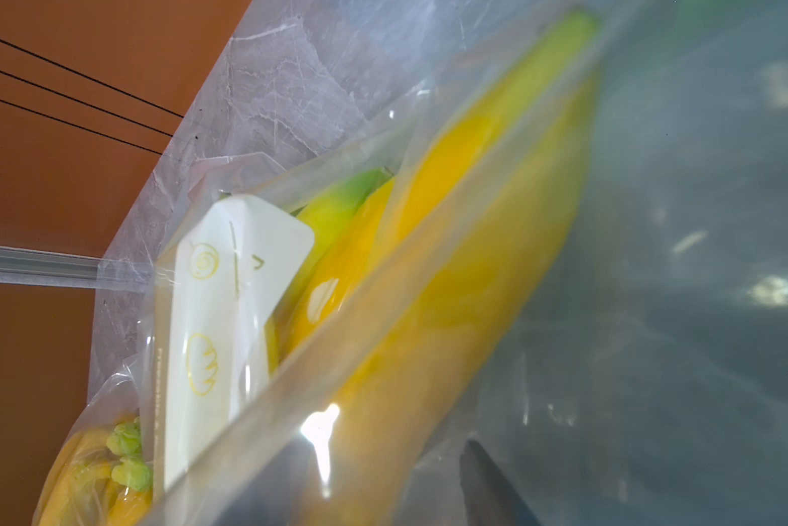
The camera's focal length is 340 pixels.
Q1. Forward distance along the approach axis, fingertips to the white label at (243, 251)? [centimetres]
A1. Approximately 4.3 centimetres.

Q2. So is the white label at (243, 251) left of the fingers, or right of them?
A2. Left.

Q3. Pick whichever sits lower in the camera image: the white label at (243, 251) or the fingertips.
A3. The fingertips.

